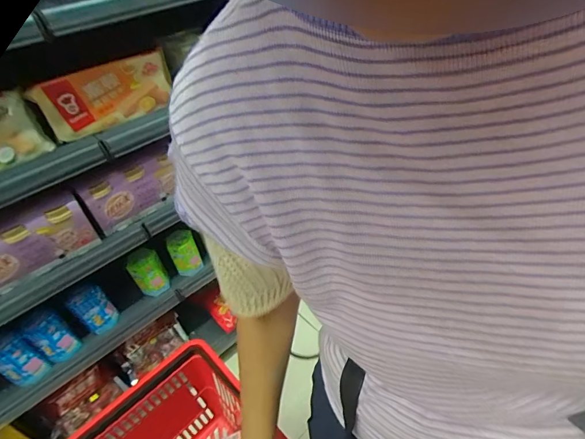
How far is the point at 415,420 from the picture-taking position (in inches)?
11.81

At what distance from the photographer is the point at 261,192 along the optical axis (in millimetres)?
210

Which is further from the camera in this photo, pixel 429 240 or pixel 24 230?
pixel 24 230

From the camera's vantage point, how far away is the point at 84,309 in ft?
2.888

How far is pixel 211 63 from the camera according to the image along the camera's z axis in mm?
198

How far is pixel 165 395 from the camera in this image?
627mm

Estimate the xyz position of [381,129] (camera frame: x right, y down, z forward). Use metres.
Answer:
(0.045, -0.045, 0.176)

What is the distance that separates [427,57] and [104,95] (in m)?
0.743

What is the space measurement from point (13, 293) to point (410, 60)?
0.881 metres

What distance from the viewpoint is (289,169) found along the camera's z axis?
20.5cm

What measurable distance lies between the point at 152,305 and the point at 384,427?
84.9 cm

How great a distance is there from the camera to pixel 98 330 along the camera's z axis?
942mm

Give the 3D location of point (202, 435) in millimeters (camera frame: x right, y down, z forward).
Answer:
(-192, 464, 750)

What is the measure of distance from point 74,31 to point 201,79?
583 millimetres

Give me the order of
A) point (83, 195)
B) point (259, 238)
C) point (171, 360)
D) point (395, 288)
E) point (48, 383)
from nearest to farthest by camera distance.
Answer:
point (395, 288), point (259, 238), point (171, 360), point (83, 195), point (48, 383)

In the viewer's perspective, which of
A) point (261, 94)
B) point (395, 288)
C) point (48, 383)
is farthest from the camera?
point (48, 383)

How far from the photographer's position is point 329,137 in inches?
7.52

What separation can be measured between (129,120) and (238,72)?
661 mm

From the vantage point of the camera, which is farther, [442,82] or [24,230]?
[24,230]

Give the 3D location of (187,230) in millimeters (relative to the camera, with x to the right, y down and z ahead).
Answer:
(-301, 32, 1009)

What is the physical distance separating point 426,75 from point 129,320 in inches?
40.59

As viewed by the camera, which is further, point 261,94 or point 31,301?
point 31,301

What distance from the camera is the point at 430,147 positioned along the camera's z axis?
0.569ft
